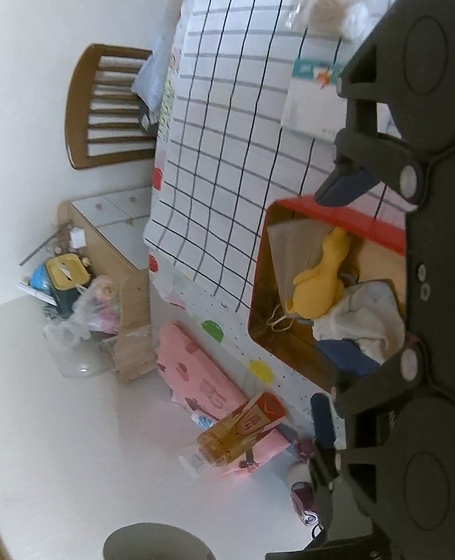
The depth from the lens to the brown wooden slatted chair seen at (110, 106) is 923 millimeters.
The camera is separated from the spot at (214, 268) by 501 millimeters.
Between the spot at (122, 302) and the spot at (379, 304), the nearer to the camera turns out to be the spot at (379, 304).
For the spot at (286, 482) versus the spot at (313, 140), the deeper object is the spot at (286, 482).
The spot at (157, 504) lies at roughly 560 millimeters from the camera.
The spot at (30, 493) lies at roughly 490 millimeters from the camera.
